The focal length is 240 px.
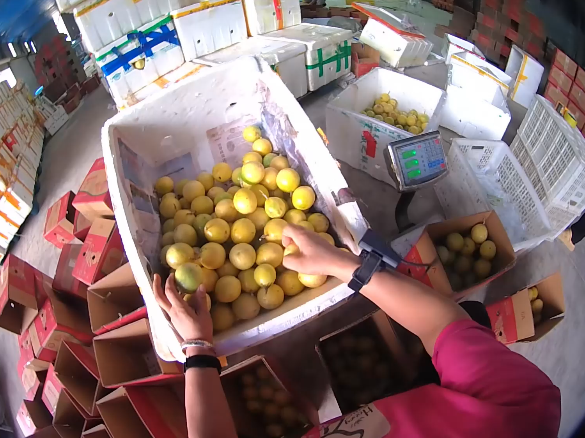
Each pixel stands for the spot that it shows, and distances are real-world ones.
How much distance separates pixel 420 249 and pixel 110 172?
753 mm

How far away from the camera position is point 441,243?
0.549m

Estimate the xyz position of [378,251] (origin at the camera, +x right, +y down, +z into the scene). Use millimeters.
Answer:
(126, 48, 333)

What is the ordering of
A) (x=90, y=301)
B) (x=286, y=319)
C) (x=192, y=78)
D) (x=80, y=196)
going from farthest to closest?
(x=80, y=196)
(x=90, y=301)
(x=192, y=78)
(x=286, y=319)

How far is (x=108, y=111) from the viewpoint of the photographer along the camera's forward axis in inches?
79.41

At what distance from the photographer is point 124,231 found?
38.9cm

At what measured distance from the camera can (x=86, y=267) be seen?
2.141 feet

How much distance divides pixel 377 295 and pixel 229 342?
260 mm

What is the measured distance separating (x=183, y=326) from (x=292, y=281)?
24.1 cm

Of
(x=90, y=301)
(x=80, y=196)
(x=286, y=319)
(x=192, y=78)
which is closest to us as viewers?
(x=286, y=319)

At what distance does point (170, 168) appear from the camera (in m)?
0.666

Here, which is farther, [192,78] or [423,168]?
[423,168]

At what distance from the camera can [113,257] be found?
77.0 cm

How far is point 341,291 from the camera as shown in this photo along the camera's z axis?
42.5cm

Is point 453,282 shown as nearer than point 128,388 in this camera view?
No

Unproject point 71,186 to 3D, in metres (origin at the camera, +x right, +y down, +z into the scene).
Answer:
(-1.759, -0.251, 1.295)

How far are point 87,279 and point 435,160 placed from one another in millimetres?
1306

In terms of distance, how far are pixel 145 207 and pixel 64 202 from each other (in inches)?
45.61

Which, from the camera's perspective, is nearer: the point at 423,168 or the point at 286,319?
the point at 286,319

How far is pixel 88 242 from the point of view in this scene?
27.88 inches

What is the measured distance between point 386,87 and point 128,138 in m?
1.322

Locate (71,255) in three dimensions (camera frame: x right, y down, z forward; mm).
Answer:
(-1057, 190, 776)

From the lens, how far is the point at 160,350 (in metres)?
0.468
